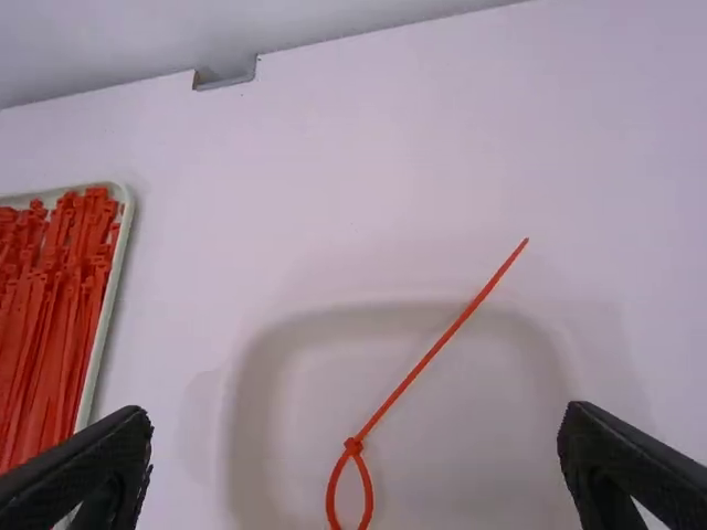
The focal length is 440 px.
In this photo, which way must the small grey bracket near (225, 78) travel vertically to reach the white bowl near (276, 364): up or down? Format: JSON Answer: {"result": "down"}
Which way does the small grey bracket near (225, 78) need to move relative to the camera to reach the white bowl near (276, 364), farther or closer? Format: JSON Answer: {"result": "closer"}
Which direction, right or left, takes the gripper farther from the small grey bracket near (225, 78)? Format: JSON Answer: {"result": "right"}
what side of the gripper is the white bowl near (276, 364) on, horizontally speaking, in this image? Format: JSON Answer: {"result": "left"}
